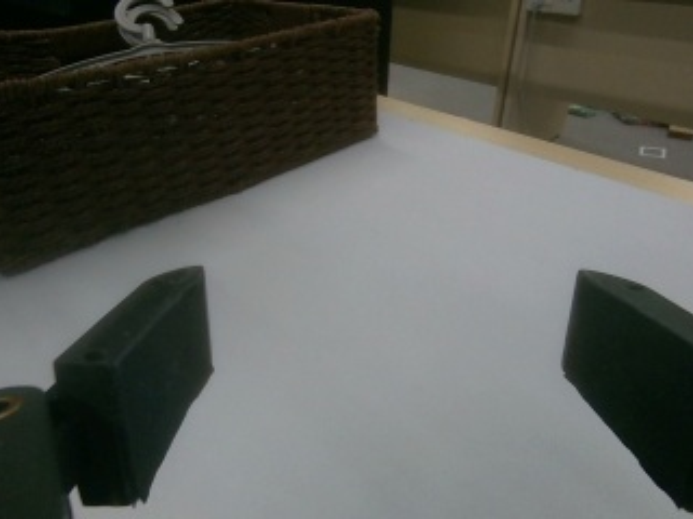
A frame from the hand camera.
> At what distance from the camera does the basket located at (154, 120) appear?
Along the camera's viewing axis, the basket located at (154, 120) is 354 millimeters out.
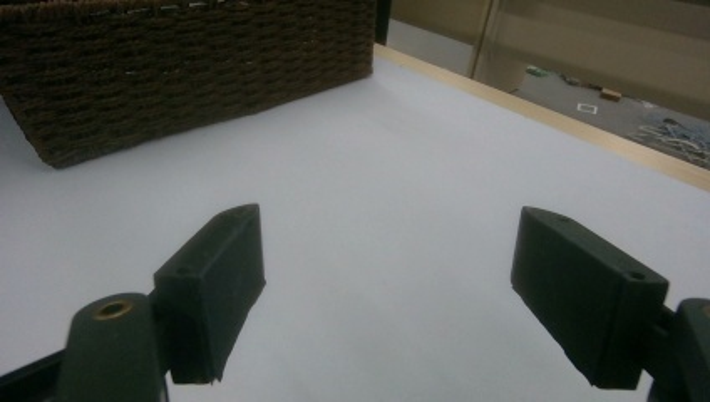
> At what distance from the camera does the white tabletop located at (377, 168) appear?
Along the camera's viewing axis, the white tabletop located at (377, 168) is 337 millimeters out.
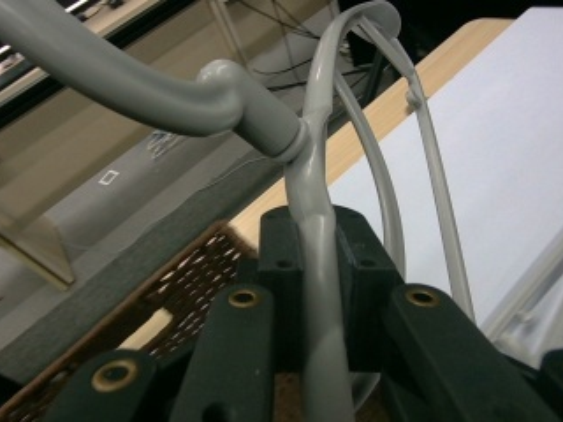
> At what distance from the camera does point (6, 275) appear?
Along the camera's viewing axis, point (6, 275) is 1860 millimeters out.
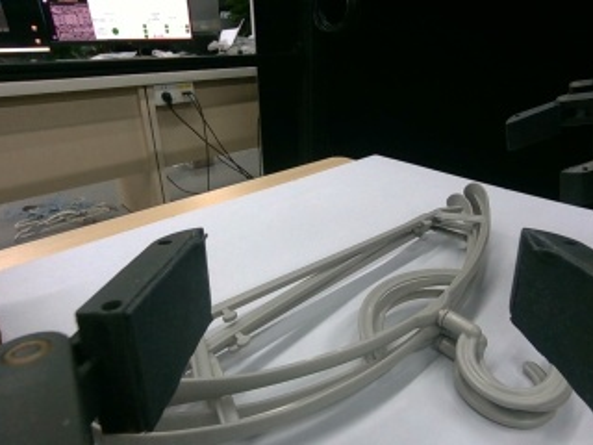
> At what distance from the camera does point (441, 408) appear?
Along the camera's viewing axis, point (441, 408) is 244 millimeters out.
